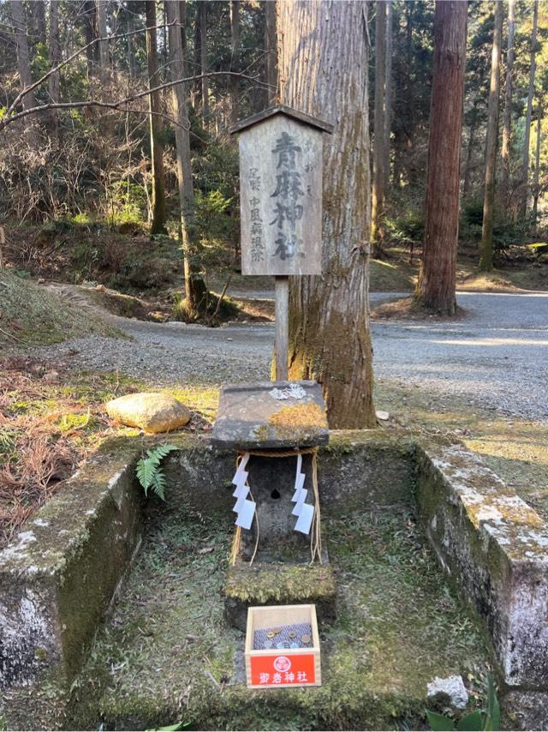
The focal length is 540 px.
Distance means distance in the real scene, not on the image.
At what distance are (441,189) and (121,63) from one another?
21636mm

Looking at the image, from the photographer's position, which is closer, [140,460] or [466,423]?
[140,460]

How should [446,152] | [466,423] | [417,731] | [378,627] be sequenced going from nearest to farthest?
[417,731]
[378,627]
[466,423]
[446,152]

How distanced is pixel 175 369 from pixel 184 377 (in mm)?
392

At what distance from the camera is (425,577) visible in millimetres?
2434

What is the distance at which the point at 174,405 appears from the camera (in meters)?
3.52

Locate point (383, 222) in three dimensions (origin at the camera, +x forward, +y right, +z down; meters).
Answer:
(19.55, 3.97, -5.22)

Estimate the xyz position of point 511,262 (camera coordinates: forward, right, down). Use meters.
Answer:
(20.34, 8.99, -3.90)

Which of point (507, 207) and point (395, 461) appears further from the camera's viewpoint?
point (507, 207)

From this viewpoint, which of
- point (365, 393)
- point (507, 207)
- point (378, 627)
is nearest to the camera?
point (378, 627)

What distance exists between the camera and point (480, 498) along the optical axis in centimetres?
222

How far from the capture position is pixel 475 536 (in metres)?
2.08

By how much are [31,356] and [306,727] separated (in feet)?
15.3

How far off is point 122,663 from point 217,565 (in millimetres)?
676

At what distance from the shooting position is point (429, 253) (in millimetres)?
11422

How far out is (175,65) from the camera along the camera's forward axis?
11188 mm

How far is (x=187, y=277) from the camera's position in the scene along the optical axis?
11914 mm

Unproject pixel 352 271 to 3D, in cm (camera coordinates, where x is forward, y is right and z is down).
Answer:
(341, 50, -60)

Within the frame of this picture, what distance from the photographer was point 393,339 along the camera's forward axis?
9.59 metres

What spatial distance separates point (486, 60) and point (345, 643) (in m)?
29.3

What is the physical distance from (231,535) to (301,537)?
1.55ft

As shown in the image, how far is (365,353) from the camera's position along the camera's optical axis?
357cm

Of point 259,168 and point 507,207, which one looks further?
point 507,207
